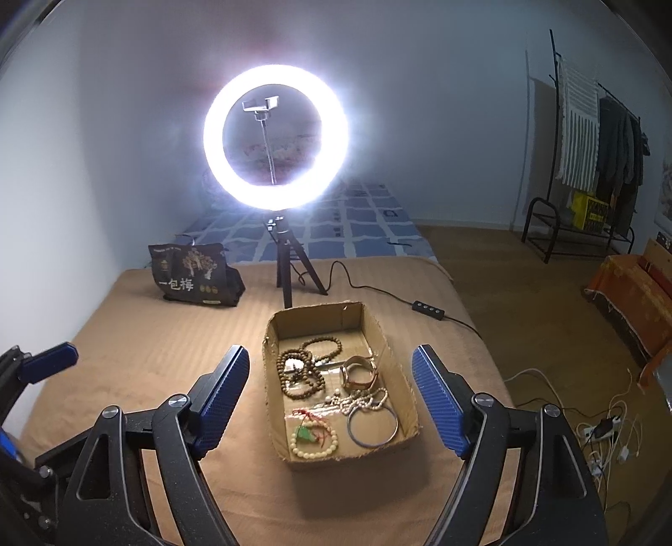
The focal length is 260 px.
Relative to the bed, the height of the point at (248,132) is 14.0 inches.
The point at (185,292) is 1.1 inches above the bed.
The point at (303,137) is 13.2 inches above the bed.
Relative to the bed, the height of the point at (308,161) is 11.5 inches.
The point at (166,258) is 4.4 inches above the bed.
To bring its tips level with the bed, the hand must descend 9.6 inches.
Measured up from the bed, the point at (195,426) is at 10.6 inches.
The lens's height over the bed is 13.5 inches.
